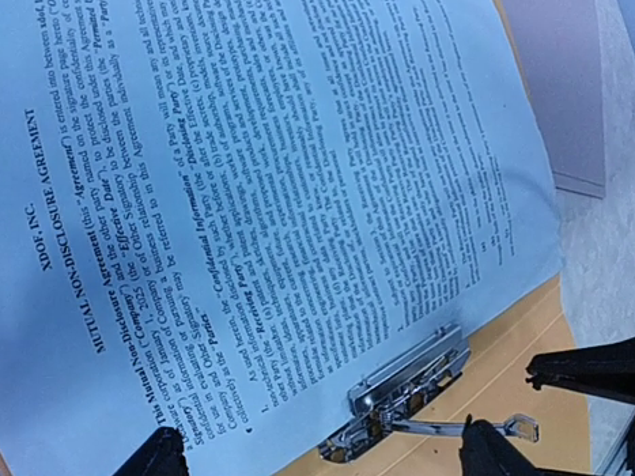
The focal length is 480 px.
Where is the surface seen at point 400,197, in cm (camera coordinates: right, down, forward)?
(3.5, -1.7, 20.2)

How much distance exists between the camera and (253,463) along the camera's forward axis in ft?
0.520

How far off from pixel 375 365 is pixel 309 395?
34 mm

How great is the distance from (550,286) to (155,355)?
0.823 ft

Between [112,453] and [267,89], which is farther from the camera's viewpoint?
[267,89]

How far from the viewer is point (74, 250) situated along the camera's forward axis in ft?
0.431

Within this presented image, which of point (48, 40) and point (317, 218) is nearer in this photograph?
point (48, 40)

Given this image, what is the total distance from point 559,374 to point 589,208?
0.243 meters

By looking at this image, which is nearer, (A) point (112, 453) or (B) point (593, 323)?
(A) point (112, 453)

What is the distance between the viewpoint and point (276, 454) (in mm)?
163

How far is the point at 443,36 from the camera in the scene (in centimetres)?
22.4

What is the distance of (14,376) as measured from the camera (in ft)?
0.390

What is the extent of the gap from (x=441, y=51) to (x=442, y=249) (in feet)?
0.325

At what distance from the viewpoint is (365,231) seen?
0.192m

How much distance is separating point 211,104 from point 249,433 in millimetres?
115

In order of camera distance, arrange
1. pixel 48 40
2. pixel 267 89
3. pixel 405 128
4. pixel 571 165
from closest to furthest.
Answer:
pixel 48 40 → pixel 267 89 → pixel 405 128 → pixel 571 165

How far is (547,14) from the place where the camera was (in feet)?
1.009

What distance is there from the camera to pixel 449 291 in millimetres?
216

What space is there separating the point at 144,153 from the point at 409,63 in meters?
0.130

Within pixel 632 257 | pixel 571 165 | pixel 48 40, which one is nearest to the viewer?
pixel 48 40

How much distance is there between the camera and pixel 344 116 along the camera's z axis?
0.188 meters

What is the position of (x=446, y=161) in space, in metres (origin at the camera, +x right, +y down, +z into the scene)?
(0.061, -0.036, 0.219)

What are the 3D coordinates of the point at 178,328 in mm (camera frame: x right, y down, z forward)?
(-44, 29, 148)
